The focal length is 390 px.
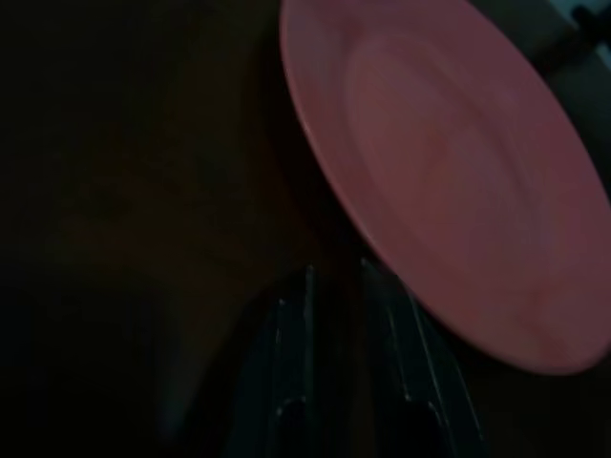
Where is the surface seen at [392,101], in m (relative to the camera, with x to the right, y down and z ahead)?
(0.039, -0.057, 0.175)

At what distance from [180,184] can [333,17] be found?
0.325ft

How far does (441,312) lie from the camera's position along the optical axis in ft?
0.34

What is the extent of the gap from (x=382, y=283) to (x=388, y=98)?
4.40 inches

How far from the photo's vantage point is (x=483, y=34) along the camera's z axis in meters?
0.22

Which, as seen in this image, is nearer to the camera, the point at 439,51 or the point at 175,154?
the point at 175,154

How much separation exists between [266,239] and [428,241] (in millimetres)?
67

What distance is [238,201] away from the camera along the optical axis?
4.42 inches

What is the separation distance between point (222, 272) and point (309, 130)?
0.145ft

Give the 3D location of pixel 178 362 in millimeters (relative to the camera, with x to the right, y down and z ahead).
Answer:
(-30, 31, 88)

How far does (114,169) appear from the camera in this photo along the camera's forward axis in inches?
3.90

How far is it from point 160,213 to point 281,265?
0.116 ft

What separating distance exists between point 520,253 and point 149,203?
0.517ft

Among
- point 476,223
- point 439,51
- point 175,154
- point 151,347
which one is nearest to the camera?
point 151,347

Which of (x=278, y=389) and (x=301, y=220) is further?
(x=301, y=220)

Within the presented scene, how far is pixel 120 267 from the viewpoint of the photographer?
0.09m

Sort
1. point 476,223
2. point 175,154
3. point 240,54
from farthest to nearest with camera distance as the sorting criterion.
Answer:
point 476,223
point 240,54
point 175,154

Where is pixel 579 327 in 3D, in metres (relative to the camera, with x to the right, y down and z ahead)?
(0.107, 0.040, 0.150)

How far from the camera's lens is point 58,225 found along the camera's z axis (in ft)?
0.29

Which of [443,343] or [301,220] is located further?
[301,220]

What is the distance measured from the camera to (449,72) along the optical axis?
0.686 ft

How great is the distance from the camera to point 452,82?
0.683 ft

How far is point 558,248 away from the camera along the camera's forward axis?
185 mm
